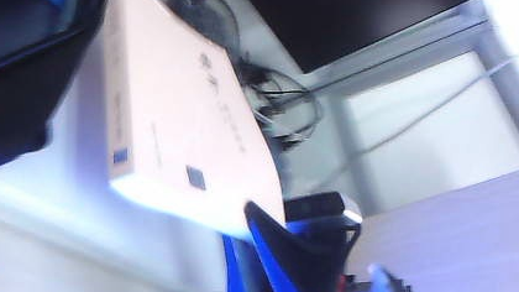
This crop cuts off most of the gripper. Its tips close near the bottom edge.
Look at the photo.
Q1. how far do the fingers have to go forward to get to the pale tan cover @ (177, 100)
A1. 0.264 m

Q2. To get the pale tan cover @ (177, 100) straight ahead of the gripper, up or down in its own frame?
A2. down

